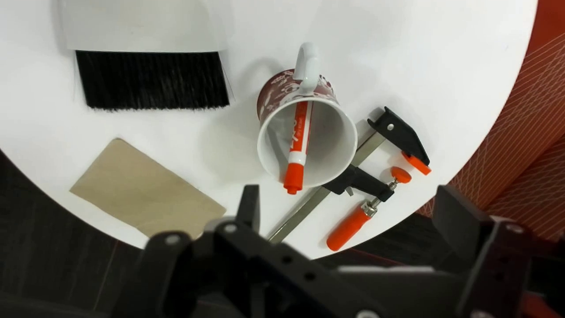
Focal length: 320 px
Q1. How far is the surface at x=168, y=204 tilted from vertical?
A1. About 89°

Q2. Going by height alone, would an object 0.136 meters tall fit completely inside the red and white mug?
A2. No

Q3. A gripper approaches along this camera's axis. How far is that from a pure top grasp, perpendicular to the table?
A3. About 33°

